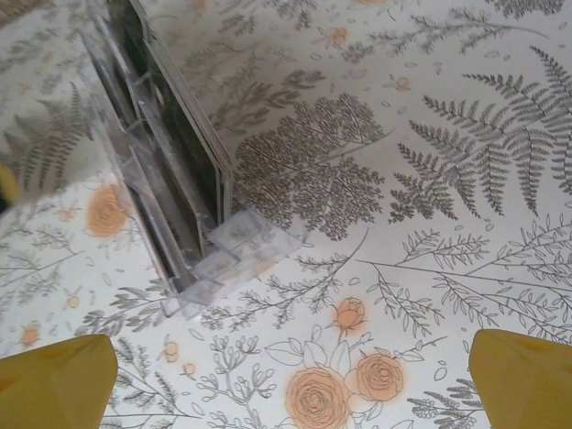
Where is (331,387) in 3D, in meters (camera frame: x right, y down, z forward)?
(0.028, 0.105, 0.217)

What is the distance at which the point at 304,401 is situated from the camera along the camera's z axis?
22.0 cm

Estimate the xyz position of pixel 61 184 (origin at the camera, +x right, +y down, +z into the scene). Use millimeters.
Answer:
(-203, -27, 322)

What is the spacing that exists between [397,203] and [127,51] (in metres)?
0.183

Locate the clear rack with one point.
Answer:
(167, 203)

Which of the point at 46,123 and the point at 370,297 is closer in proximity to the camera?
the point at 370,297

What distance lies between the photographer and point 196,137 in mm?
144

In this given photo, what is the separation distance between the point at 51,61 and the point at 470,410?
18.36 inches

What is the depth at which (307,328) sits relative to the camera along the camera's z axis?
22.9 cm

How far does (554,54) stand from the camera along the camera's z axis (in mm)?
223

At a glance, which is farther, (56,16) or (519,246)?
(56,16)

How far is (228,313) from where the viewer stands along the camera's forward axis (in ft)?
0.811

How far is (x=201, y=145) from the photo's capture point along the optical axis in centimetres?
14.2

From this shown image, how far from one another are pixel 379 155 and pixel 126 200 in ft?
0.671

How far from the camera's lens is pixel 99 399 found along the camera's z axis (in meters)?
0.087

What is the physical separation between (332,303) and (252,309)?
0.179 feet

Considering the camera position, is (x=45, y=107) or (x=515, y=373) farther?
(x=45, y=107)

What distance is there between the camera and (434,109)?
0.238 m
